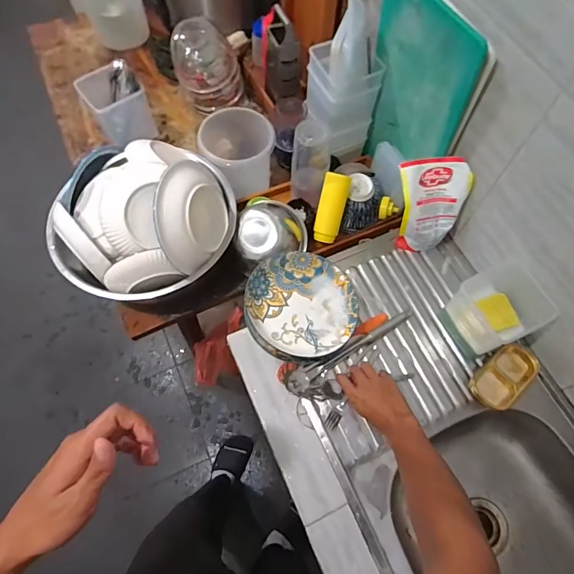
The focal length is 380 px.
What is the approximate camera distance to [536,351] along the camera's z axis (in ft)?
2.505

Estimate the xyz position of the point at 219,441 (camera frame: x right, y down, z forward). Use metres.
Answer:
(-0.252, 0.584, 1.407)

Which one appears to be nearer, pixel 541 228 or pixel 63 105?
pixel 541 228

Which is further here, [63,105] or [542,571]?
[63,105]

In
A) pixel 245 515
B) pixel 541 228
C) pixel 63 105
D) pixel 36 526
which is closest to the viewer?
pixel 36 526

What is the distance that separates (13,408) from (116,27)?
1417 mm

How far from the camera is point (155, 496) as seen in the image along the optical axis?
1.349 m

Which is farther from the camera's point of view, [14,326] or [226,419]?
[14,326]

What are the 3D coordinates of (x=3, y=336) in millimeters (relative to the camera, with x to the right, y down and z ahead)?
(-1172, 210, 1613)

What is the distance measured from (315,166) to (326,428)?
573 mm

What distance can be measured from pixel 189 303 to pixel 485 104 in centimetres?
72.1

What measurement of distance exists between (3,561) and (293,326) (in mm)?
520

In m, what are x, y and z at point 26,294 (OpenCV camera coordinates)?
(-1.118, 0.039, 1.685)

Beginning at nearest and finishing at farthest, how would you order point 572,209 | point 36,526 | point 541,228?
point 36,526 < point 572,209 < point 541,228

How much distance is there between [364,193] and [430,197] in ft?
0.517

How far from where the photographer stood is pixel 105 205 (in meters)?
0.723

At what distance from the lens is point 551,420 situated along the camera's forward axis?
0.772 meters

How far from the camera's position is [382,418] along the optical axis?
628 millimetres

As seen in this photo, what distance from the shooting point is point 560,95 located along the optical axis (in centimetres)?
55.7

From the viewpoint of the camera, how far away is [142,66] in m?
1.216

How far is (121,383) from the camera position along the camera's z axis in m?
1.540

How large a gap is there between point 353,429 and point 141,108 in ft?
3.163

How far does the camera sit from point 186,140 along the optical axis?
1.113 metres
